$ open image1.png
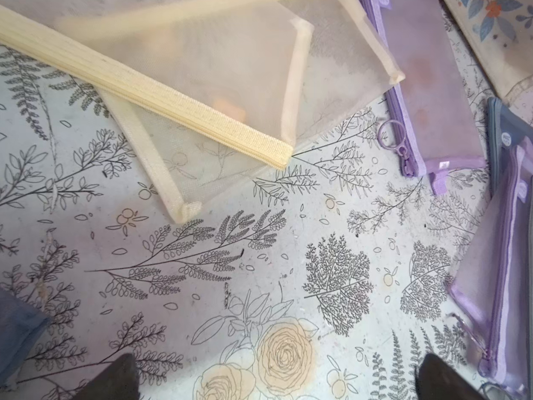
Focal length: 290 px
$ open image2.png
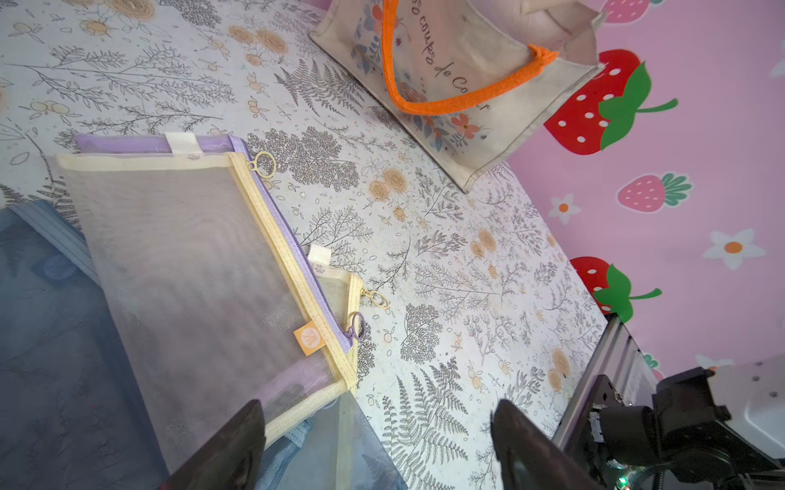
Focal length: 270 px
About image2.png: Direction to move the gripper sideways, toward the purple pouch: left.
